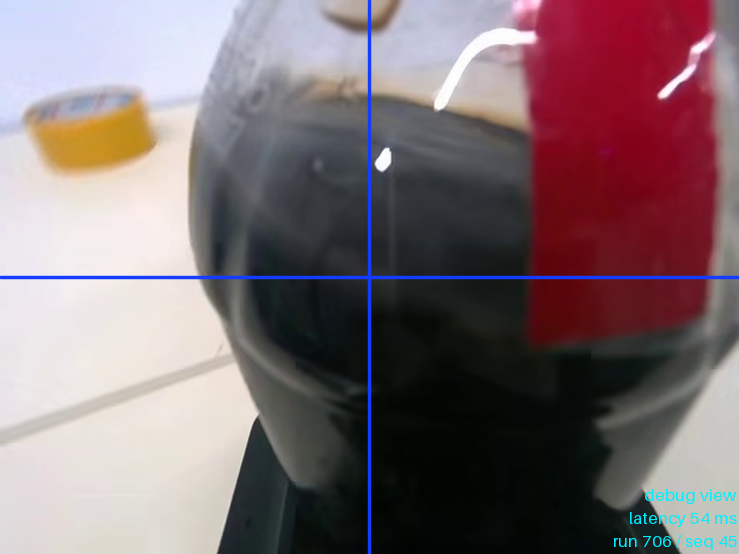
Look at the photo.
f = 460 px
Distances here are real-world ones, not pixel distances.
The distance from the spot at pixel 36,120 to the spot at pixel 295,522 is 397 mm.
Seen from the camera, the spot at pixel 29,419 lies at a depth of 168 mm.
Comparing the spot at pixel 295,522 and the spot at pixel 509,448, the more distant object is the spot at pixel 509,448.
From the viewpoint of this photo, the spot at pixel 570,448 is 103 mm away.
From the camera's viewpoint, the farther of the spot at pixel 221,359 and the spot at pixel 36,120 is the spot at pixel 36,120.
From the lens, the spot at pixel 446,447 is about 88 mm away.
